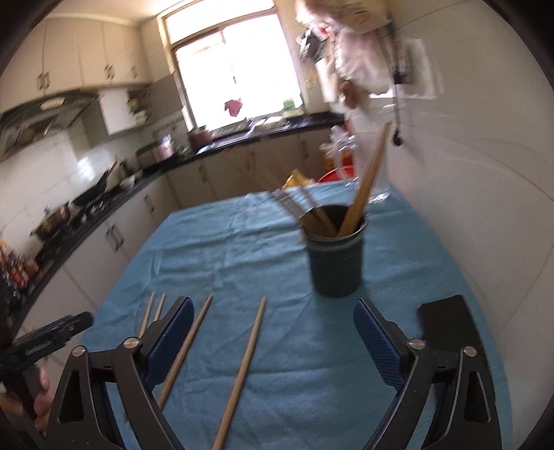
Distance of point (316,149) relative to point (134,147)?
[A] 1.85 m
[B] 0.98 m
[A]
Depth estimate for point (197,119), please.
[A] 3.19 m
[B] 1.83 m
[B]
If I'm looking through this camera, how far away is point (249,182)?
[A] 1.55 m
[B] 0.94 m
[A]
Which of the two, point (297,90) or point (358,154), is further from the camera?
[A] point (358,154)
[B] point (297,90)
[B]
how far is point (358,154) from point (297,90) in real life
[A] 1.68 m
[B] 1.08 m
[A]
In this picture, how far from the camera is point (134,147)?
[A] 0.43 m
[B] 1.75 m
[C] 0.68 m
[D] 1.09 m
[B]
Is point (316,149) farther from the camera than point (245,333), or is it the other way around?
[A] point (316,149)
[B] point (245,333)
[A]
